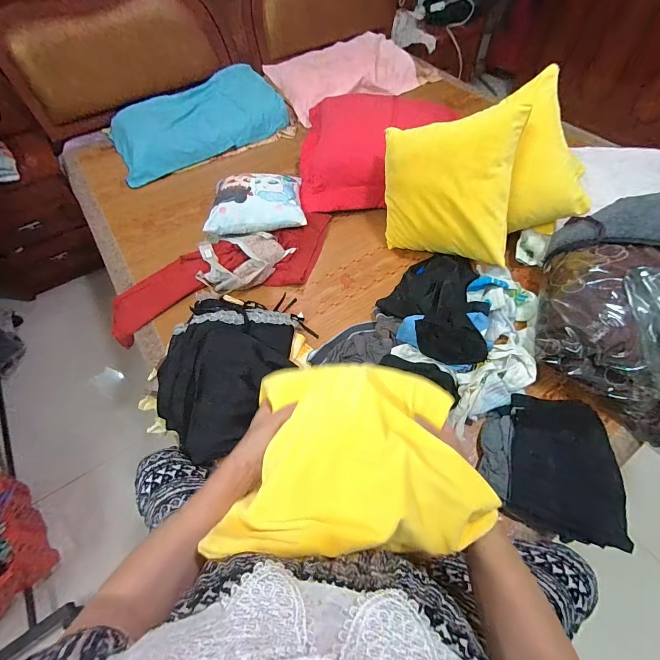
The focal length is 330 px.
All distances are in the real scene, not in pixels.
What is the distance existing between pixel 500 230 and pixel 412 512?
687 mm

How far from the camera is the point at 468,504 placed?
0.388m

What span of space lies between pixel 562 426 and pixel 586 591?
258mm

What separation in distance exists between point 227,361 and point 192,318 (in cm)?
16.3

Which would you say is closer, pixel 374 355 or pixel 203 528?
pixel 203 528

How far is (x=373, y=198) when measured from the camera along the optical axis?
1044 millimetres

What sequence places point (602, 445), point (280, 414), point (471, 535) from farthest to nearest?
point (602, 445), point (280, 414), point (471, 535)

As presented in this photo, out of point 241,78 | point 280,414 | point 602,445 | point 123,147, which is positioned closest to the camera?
point 280,414

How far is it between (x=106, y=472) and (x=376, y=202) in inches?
51.11

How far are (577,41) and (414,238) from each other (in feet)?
6.455

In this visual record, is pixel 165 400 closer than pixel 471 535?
No

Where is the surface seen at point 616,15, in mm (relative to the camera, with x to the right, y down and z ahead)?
(1445, -1590, 1658)

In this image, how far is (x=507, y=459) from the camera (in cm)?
63.6

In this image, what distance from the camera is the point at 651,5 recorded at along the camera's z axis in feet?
5.065

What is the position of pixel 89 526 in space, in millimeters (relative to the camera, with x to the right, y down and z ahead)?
(-784, 642, 1071)

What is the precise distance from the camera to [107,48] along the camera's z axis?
1.302 meters

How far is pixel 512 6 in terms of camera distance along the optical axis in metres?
1.933

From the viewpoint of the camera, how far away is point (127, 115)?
1228 millimetres

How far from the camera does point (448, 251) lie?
88.2 centimetres

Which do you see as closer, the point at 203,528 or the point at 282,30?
the point at 203,528

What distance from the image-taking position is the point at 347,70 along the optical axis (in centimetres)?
143.3

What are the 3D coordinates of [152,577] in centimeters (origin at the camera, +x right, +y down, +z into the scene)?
(-19.3, 26.9, 35.7)

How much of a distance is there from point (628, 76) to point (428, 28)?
107.7 centimetres
